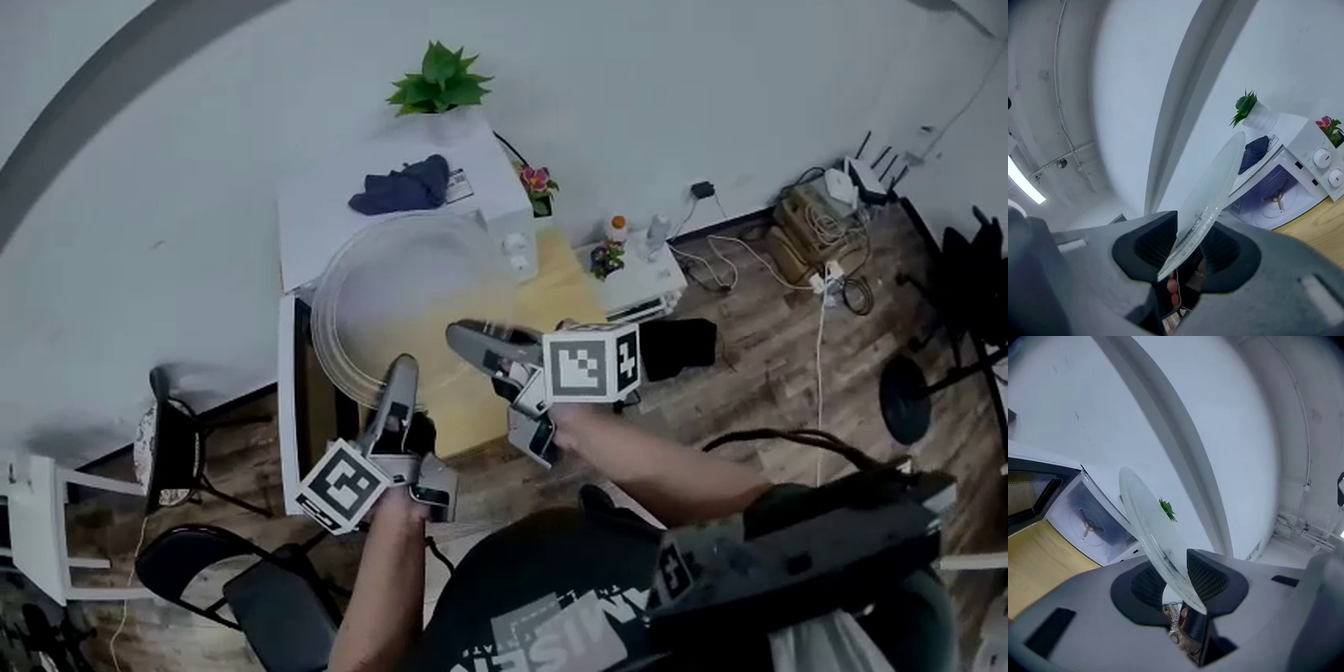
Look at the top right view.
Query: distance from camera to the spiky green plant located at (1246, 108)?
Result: 262 millimeters from the camera.
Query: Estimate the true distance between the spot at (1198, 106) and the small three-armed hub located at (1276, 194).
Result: Roughly 602 millimeters.
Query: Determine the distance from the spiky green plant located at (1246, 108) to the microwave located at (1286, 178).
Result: That's roughly 361 millimeters.
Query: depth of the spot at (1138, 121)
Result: That's 690 millimeters.
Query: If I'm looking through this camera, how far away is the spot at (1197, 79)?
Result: About 463 millimeters.
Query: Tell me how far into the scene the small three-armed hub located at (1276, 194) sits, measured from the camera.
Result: Roughly 335 millimeters.
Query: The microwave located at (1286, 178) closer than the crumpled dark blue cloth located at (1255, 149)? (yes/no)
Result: No.
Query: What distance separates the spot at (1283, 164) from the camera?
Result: The camera is 179 millimeters from the spot at (1283, 164).
